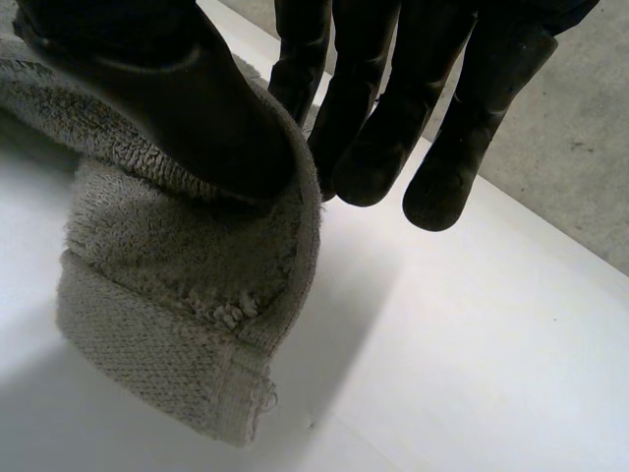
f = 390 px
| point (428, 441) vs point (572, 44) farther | point (572, 44) |
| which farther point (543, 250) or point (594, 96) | point (594, 96) |
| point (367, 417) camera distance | 143 mm |
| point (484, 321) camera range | 231 mm |
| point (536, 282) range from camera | 327 mm |
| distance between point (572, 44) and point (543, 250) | 286 mm |
